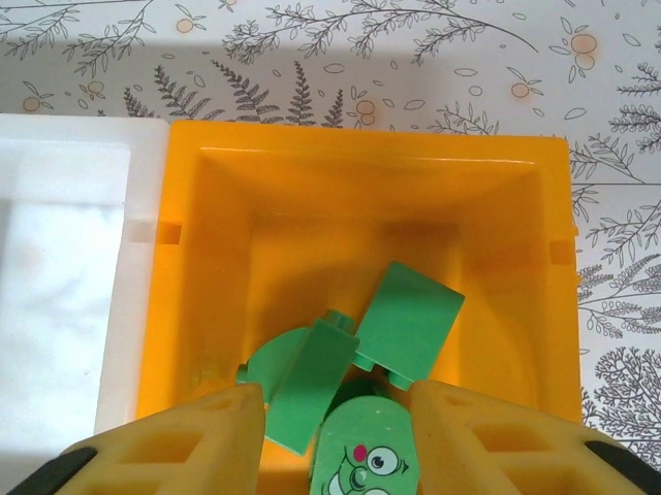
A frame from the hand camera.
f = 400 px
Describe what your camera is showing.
Your two tan gripper fingers are over an orange bin holding several green toy blocks, one with a cartoon face, next to a white bin on a surface with a botanical print.
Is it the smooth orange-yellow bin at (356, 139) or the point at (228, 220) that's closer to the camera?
the smooth orange-yellow bin at (356, 139)
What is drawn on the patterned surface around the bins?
It has line drawings of leafy sprigs and ferns, with small orange round shapes among them.
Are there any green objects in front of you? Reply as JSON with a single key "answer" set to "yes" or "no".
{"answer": "yes"}
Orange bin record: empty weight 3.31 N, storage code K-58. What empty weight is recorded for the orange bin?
The orange bin's recorded empty weight is 3.31 N.
